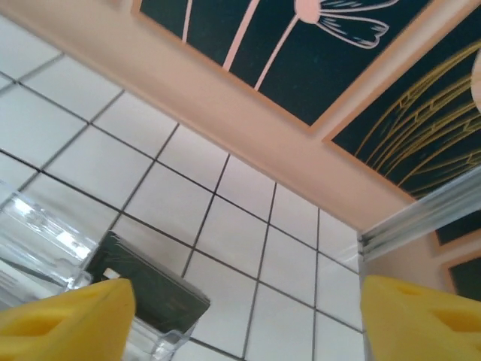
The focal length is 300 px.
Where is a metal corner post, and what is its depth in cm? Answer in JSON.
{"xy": [421, 218], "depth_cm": 53.5}
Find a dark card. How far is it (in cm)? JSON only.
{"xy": [143, 289], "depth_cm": 22.3}
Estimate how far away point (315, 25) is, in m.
0.383
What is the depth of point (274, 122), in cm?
48.9
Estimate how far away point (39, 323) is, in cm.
7.0
